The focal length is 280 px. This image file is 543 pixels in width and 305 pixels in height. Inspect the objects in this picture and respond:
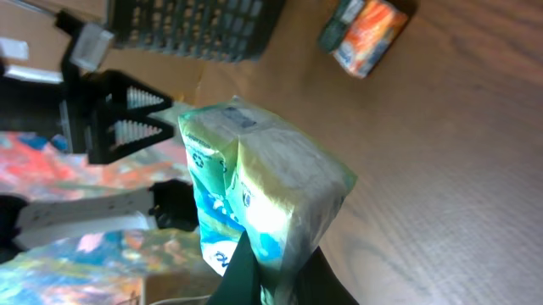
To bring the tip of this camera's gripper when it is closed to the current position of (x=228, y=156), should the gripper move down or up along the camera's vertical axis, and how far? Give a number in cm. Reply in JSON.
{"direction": "up", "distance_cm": 3.3}

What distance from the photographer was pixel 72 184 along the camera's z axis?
3.375ft

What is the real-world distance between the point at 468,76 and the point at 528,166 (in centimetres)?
8.3

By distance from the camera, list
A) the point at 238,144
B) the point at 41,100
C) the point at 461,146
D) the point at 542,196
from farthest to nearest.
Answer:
1. the point at 41,100
2. the point at 461,146
3. the point at 542,196
4. the point at 238,144

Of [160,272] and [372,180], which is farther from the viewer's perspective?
[160,272]

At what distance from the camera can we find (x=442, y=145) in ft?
0.781

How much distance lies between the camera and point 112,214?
1.517 ft

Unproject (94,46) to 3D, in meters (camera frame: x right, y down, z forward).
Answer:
(-0.169, -0.102, 0.264)

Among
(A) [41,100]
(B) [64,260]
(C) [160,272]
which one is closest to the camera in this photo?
(A) [41,100]

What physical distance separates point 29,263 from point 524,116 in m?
1.748

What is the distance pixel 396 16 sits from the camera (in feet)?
0.890

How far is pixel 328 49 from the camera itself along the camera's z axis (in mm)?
323

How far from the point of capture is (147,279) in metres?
1.564

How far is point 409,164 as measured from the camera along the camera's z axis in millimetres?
262

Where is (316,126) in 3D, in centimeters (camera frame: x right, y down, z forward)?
(6.7, -3.5, 38.7)

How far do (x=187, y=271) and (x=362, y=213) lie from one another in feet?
5.332

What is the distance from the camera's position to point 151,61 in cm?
89.8

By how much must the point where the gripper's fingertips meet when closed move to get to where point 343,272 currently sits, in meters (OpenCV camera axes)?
(0.086, 0.105, 0.222)

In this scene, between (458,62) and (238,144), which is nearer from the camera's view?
(238,144)

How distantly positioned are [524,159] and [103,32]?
1.199ft

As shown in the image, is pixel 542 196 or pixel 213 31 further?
pixel 213 31

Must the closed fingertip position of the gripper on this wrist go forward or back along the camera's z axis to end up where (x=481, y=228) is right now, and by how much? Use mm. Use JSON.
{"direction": "forward", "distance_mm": 112}

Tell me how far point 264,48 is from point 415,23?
325 mm

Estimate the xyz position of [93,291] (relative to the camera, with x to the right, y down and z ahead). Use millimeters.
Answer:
(-949, 757, 1475)

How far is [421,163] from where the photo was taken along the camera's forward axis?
0.252m

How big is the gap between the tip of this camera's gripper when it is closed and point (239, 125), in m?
0.045

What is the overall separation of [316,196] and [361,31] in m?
0.278
